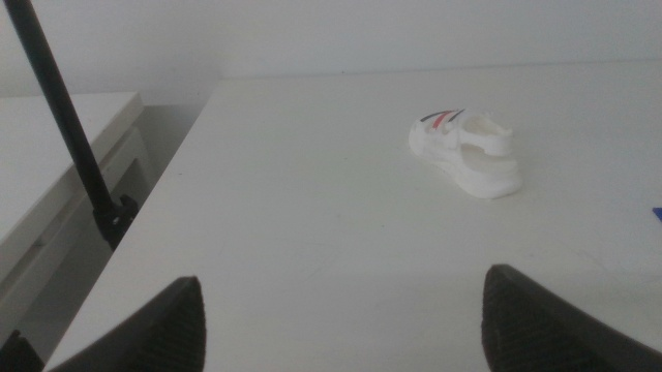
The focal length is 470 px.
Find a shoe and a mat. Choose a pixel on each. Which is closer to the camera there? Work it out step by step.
Shoe: at (465, 154), depth ≈ 41.0 cm
Mat: at (657, 213), depth ≈ 35.3 cm
Comparison: 35.3 < 41.0
Closer: mat
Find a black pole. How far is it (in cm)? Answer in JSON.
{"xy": [67, 124], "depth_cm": 43.6}
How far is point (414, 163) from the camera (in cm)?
44.2
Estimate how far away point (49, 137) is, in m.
0.523
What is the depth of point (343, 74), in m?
0.636
